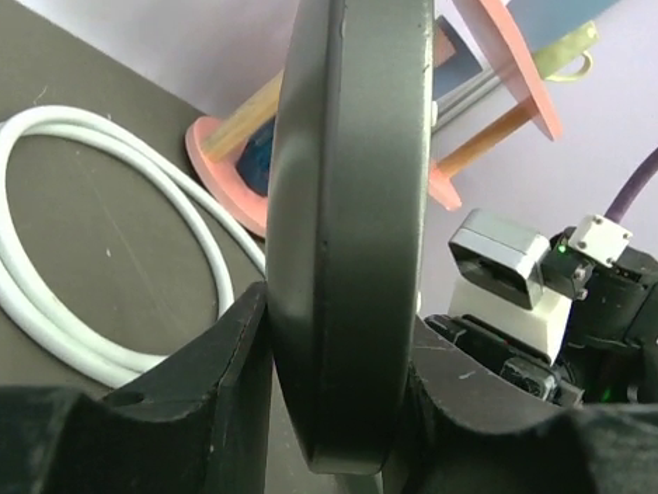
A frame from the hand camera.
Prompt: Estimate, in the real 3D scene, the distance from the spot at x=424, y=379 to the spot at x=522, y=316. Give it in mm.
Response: Approx. 214 mm

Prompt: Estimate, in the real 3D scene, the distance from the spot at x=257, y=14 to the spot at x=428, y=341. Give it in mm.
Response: Approx. 687 mm

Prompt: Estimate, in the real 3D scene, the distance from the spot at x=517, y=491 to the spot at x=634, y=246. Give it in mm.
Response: Approx. 880 mm

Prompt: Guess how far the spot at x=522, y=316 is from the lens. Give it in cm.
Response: Approx. 27.6 cm

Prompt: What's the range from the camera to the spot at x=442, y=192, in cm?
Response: Approx. 72.4 cm

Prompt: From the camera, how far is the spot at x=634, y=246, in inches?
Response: Approx. 31.8 in

